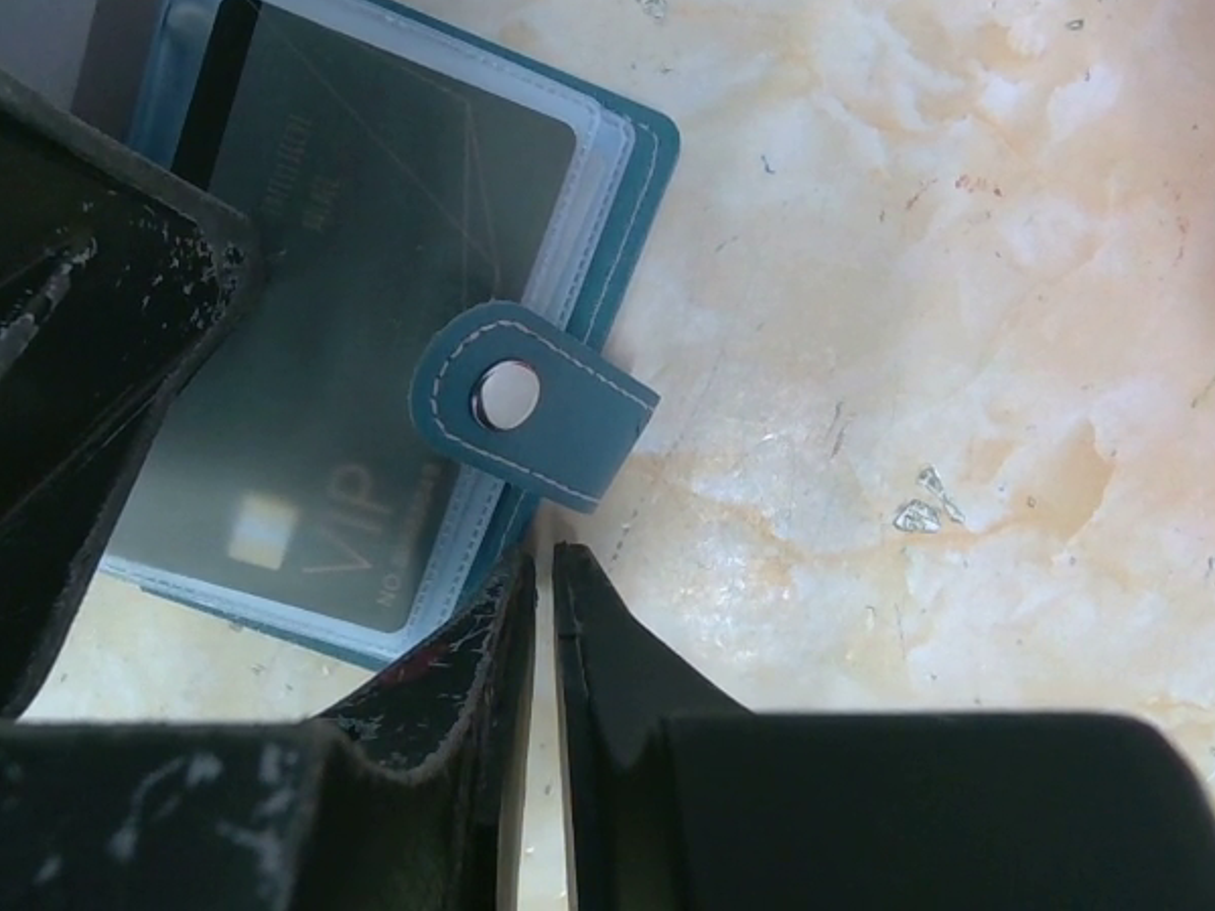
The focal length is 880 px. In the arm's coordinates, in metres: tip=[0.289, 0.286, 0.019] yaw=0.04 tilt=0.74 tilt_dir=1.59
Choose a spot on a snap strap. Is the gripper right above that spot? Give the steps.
Snap strap: at (532, 404)
Spot straight below the gripper: (541, 545)
Error right in the image ≈ -0.001 m
Error up in the image ≈ 0.026 m
Image right, in the arm's axes = (cos(yaw), sin(yaw)) = (cos(0.04), sin(0.04)) = (0.999, 0.040)
Image up, in the arm's axes = (-sin(yaw), cos(yaw)) = (-0.040, 0.999)
Move = error right × image right + error up × image up = -0.001 × (0.999, 0.040) + 0.026 × (-0.040, 0.999) = (-0.002, 0.026) m
Goal = tip + move = (0.289, 0.286) + (-0.002, 0.026) = (0.287, 0.312) m
Distance to move = √((-0.002)² + 0.026²) = 0.026 m
Lined up (within 0.02 m)? 0.026 ≥ 0.02, so no
